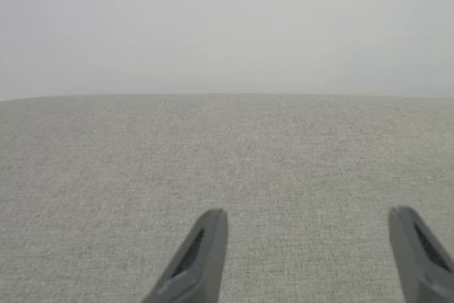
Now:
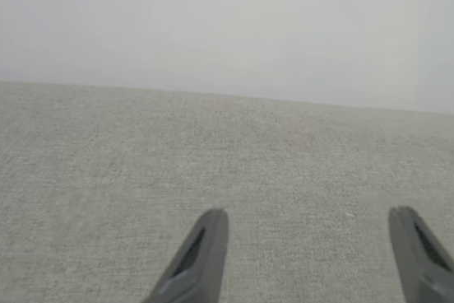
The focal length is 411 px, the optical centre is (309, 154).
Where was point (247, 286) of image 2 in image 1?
[360, 224]
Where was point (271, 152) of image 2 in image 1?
[362, 135]
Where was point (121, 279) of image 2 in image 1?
[275, 220]
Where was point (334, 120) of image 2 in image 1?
[408, 109]
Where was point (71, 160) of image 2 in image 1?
[219, 147]
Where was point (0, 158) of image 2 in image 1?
[170, 147]
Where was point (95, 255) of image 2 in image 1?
[254, 206]
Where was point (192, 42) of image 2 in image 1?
[278, 52]
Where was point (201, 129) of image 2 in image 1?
[304, 121]
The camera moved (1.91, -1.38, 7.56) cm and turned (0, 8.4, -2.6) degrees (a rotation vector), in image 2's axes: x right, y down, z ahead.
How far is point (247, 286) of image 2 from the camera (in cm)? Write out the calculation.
Same point in image 1: (360, 224)
Lens distortion: small
With the camera's turn undone = (360, 224) rotated by (0, -8.4, 2.6) degrees = (296, 224)
Shift in y = 224 - 286 = -62 px
Pixels from centre = 224 - 154 = 70 px
Depth = (focal length * move down - pixels from centre * move ahead) / shift = (411 * (-1.38) - 70 * 7.56) / (-62) = (-567.18 - 529.2) / (-62) = -1096.38 / (-62) = 17.7 cm
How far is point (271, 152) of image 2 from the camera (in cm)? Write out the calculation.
Same point in image 1: (362, 135)
Lens distortion: small
With the camera's turn undone = (362, 135) rotated by (0, -8.4, 2.6) degrees = (302, 136)
Shift in x = 302 - 271 = 31 px
Pixels from centre = 302 - 309 = -7 px
Depth = (focal length * move right - pixels from centre * move ahead) / shift = (411 * 1.91 - (-7) * 7.56) / 31 = (785.01 - (-52.92)) / 31 = 837.93 / 31 = 27.0 cm
